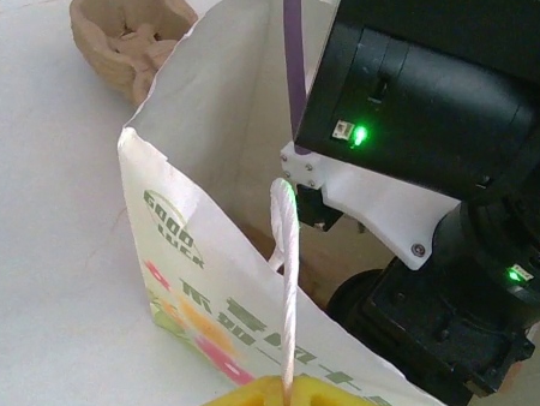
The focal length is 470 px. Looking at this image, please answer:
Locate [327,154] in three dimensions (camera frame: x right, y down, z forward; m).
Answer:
(0.016, -0.013, 0.129)

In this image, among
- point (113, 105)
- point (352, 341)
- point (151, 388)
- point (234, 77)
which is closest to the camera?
point (352, 341)

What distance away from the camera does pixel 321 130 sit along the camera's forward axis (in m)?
0.123

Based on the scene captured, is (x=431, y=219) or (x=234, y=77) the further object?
(x=234, y=77)

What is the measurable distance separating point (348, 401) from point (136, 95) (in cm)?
37.8

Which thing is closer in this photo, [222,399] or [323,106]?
[222,399]

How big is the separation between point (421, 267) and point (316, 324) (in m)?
0.069

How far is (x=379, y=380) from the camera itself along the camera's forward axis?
155mm

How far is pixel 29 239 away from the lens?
40.7 centimetres

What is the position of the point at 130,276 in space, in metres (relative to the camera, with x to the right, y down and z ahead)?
(-0.120, 0.064, 0.406)

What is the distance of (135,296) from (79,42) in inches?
9.34

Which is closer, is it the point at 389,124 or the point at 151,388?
the point at 389,124

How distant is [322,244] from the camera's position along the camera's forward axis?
411mm

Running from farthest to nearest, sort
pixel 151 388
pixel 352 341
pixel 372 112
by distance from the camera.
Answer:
pixel 151 388 → pixel 352 341 → pixel 372 112

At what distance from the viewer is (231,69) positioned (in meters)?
0.229

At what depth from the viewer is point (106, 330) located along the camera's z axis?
381mm

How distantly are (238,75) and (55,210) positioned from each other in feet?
0.869

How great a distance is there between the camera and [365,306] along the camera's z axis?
19.4 centimetres

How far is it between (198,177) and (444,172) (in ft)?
0.576

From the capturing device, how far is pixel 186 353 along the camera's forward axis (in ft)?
1.254

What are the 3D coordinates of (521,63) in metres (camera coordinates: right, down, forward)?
(0.056, -0.031, 0.105)

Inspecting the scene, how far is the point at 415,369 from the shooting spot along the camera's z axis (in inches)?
7.79
